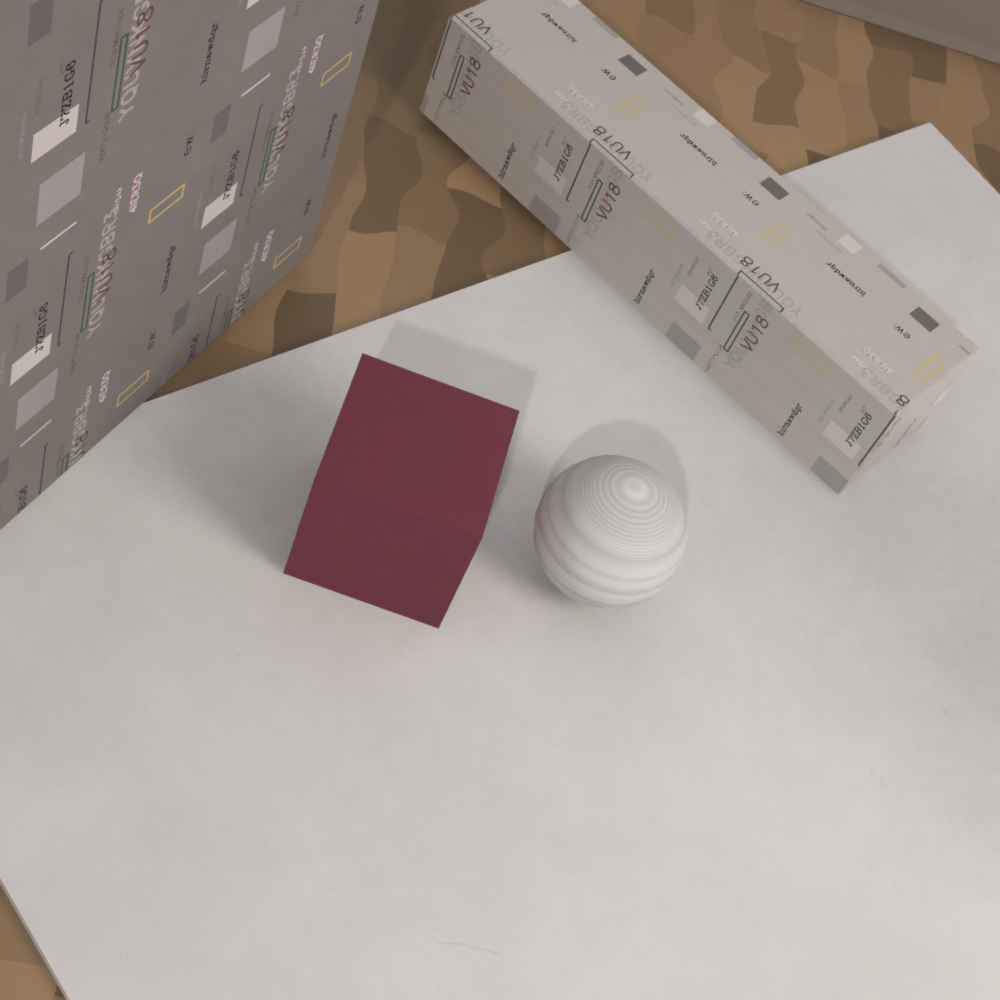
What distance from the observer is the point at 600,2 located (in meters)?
0.67

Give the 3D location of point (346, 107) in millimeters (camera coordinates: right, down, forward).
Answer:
(-43, -111, 496)

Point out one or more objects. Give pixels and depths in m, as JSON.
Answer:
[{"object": "box", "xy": [695, 232], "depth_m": 0.540}]

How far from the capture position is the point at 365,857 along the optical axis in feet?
1.43

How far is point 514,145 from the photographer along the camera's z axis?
57.6cm

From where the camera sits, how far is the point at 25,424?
43.3 cm

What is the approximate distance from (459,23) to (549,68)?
3.3cm

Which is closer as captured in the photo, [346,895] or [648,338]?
[346,895]

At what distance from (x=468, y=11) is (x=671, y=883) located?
0.29 meters

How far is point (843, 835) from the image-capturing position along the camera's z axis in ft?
1.57

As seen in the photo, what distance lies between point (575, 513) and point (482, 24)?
0.613ft

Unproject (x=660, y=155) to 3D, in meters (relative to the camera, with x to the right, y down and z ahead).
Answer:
(0.051, -0.109, 0.557)

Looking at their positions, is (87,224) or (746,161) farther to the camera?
(746,161)

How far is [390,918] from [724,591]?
0.15 meters

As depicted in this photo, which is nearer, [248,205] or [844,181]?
[248,205]

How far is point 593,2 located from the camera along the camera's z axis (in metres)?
0.67

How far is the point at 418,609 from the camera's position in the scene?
1.565ft

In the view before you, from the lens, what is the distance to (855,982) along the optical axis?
1.492 feet
